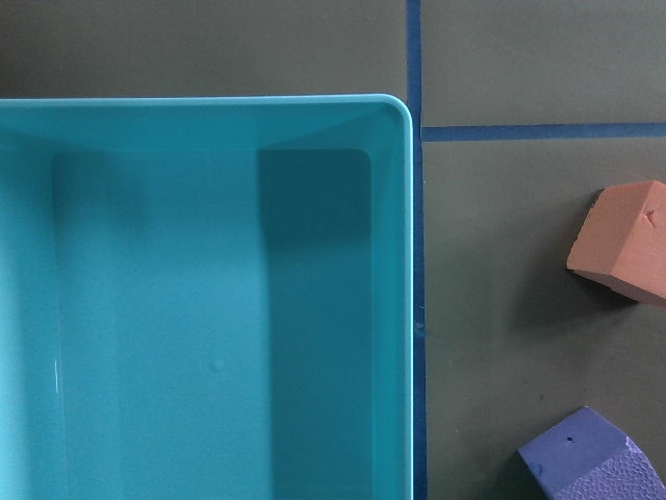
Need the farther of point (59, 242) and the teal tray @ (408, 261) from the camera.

Point (59, 242).

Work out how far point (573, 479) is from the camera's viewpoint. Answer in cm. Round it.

30cm.

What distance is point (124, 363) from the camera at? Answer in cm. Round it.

34cm.

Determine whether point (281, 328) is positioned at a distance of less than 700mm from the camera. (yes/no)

Yes.

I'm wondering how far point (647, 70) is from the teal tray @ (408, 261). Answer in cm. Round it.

24cm.

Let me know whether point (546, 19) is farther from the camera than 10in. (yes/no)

Yes.

